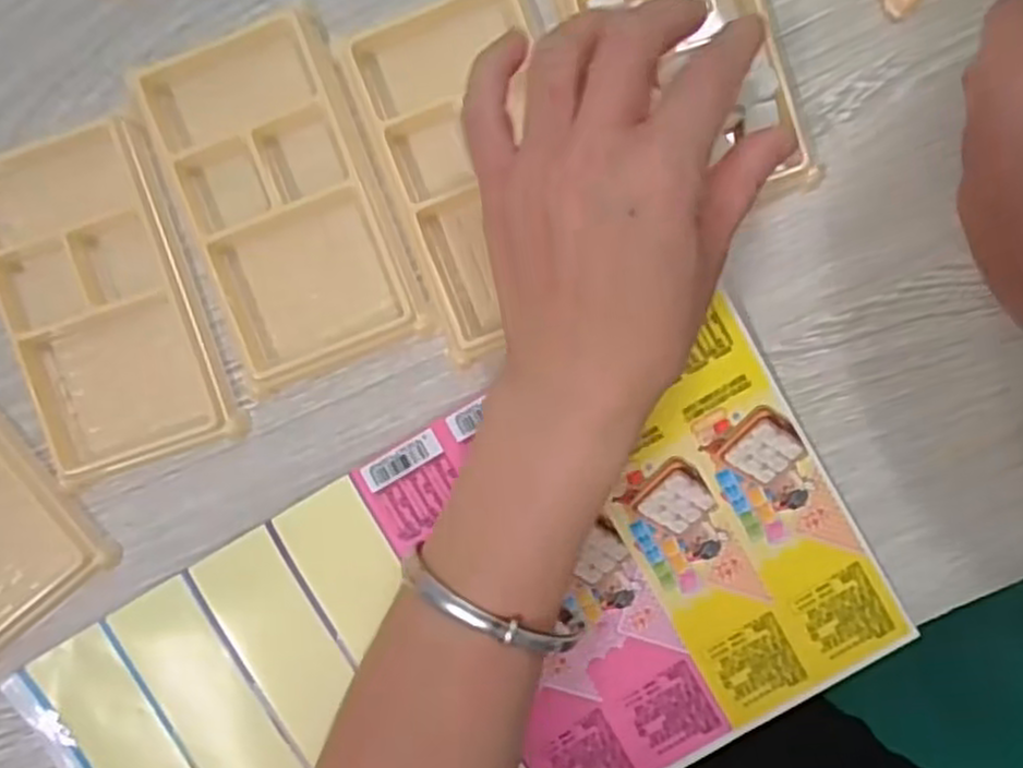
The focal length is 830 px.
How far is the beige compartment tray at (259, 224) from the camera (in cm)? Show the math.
Opposite edges: (217, 39), (345, 362)
Physical span ≈ 13.9 cm
Span in pixels = √((345 - 217)² + (362 - 39)²) = 347 px
Depth = focal length × physical span / span in pixels = 830 × 13.9 / 347 = 33.2 cm
